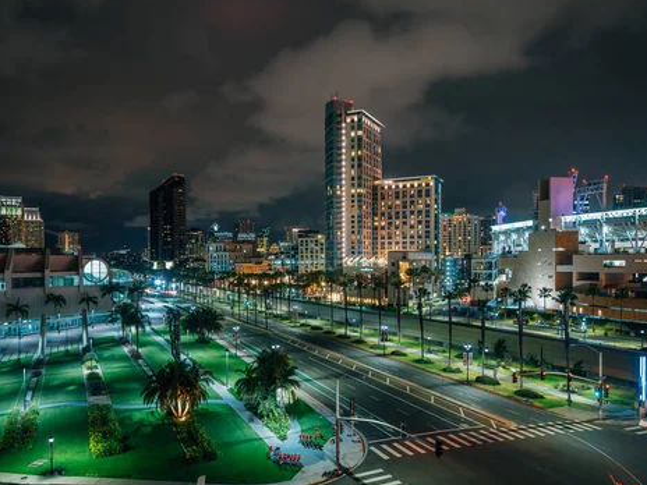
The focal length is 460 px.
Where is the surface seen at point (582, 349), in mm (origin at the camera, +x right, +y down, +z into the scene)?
(43109, 18005, 79266)

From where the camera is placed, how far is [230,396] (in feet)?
208

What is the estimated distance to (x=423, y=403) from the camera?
60.6 meters

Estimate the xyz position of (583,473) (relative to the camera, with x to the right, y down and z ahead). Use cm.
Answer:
(2227, 1991, 4070)

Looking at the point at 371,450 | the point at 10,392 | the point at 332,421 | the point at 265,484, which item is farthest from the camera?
the point at 10,392

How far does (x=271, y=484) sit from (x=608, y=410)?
45.1 m

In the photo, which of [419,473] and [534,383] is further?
[534,383]

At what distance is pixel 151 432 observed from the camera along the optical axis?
49.5 m

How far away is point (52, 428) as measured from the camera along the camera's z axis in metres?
50.2

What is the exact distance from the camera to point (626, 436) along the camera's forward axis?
50.3 metres

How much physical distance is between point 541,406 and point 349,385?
83.7ft

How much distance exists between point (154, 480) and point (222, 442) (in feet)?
30.4

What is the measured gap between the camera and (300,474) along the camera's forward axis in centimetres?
4019

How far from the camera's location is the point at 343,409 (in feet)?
189

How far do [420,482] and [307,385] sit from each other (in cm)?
3171

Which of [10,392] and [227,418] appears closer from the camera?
[227,418]

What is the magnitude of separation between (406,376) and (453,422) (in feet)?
68.5

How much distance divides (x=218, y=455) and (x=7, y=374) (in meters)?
52.2

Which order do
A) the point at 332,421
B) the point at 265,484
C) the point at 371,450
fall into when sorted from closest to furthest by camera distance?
the point at 265,484 < the point at 371,450 < the point at 332,421

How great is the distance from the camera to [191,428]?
49266 mm

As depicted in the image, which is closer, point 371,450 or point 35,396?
point 371,450

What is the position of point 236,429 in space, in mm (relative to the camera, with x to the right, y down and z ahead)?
(-9681, 20821, 50793)

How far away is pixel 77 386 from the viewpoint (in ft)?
221
